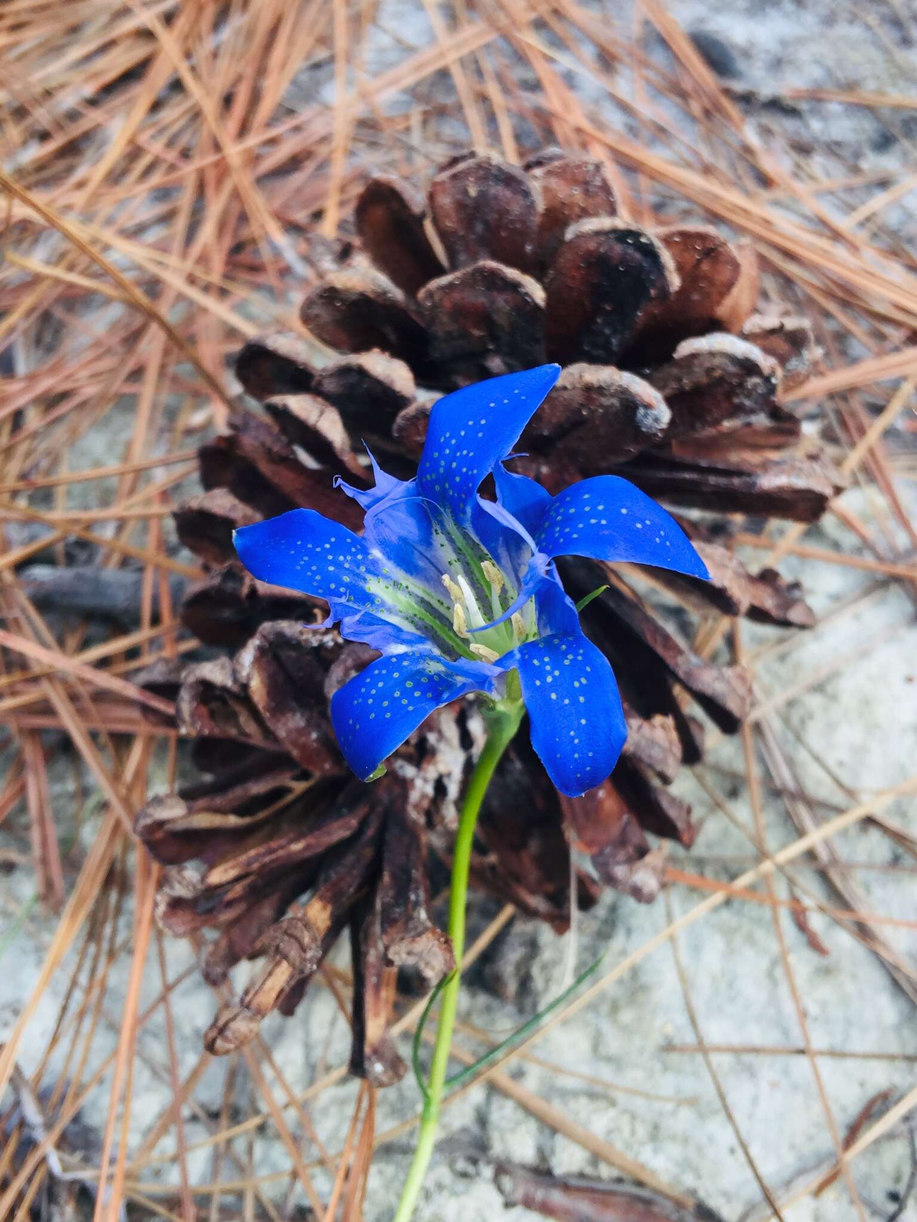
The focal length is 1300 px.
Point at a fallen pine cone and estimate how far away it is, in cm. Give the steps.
Pixel: (599, 416)
Edges: (233, 1046), (628, 225)
Span in the image = sqrt((628 - 233)^2 + (1046 - 225)^2) = 911 px
True span ≈ 12.2 cm
Distance = focal length * true span / span in the image = 1300 * 12.2 / 911 = 17.4 cm
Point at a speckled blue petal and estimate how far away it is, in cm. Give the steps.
Pixel: (615, 527)
Edges: (548, 508), (705, 566)
Span in the image = sqrt((705 - 548)^2 + (566 - 508)^2) = 167 px
True span ≈ 1.8 cm
Distance = focal length * true span / span in the image = 1300 * 1.8 / 167 = 14.0 cm
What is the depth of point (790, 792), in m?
0.203
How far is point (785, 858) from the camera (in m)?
0.197
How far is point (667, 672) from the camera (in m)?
0.175
